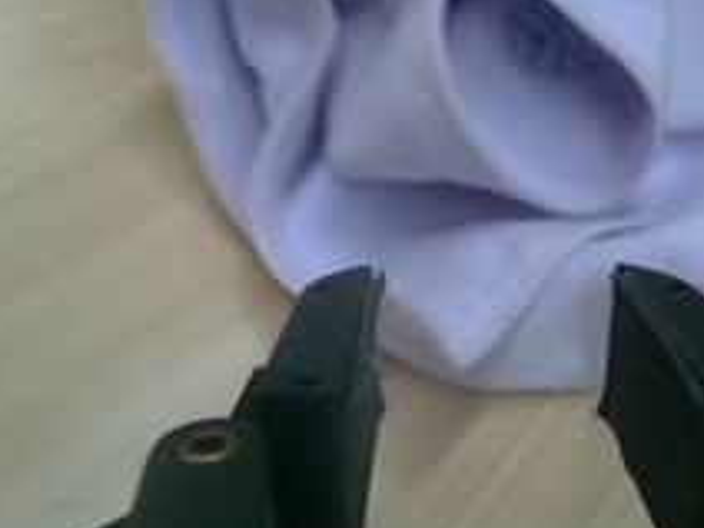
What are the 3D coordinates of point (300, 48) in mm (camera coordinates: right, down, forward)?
(-11, -50, 172)

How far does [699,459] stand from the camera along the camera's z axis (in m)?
0.069

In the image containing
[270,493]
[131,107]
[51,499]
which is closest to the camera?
[270,493]

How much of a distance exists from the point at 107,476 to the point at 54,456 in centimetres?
1.1

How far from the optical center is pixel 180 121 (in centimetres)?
20.9

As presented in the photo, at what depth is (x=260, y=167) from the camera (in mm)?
175

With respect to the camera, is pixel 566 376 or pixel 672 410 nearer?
pixel 672 410

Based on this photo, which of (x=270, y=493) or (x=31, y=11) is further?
(x=31, y=11)

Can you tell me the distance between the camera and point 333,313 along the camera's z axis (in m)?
0.091

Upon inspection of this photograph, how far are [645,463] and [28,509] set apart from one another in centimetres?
11.8

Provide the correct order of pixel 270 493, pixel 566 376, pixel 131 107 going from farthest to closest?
pixel 131 107 → pixel 566 376 → pixel 270 493

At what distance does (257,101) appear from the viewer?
186mm

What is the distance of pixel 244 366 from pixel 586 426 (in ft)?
0.283

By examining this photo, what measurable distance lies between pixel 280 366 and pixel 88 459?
0.091 m

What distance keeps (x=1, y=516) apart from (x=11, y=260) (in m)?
0.059

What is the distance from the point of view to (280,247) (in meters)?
0.175

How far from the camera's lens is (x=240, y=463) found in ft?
0.220

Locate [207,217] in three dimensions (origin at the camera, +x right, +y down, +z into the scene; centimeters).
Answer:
(-3.7, -1.2, 19.2)

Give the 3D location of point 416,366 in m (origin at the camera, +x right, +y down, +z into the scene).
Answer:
(0.016, 0.025, 0.172)

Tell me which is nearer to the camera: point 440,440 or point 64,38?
point 440,440

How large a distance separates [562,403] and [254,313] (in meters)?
0.081

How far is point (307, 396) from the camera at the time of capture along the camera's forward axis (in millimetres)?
72

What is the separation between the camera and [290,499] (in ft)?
0.244
